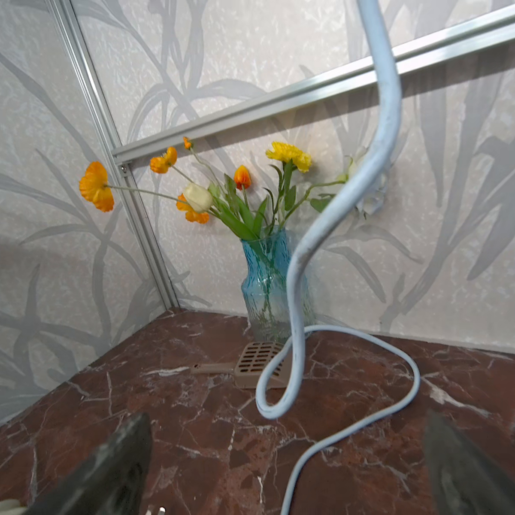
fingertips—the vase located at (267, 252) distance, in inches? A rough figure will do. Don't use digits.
sixteen inches
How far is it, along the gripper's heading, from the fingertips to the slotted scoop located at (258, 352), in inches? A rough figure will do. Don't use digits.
thirteen inches
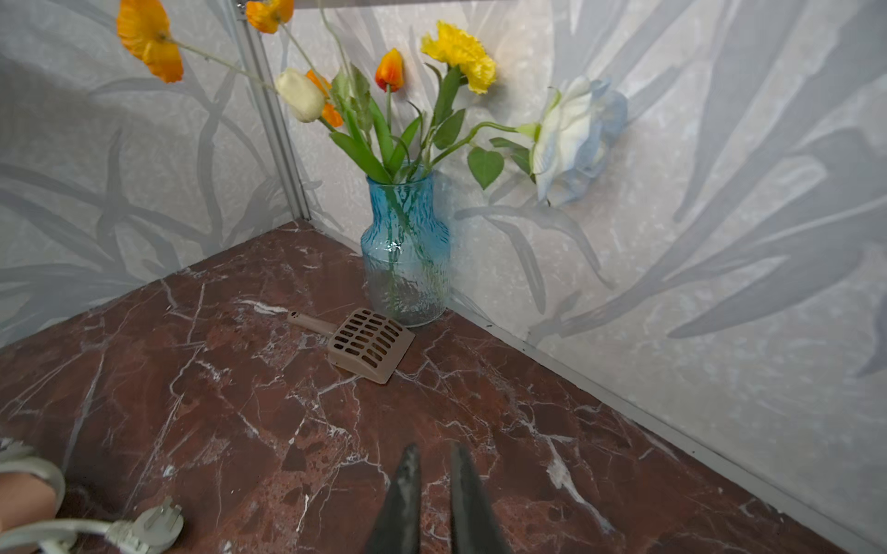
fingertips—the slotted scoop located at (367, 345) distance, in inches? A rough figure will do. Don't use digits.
thirteen inches
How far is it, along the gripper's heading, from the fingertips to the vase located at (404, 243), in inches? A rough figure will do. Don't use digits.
thirteen inches
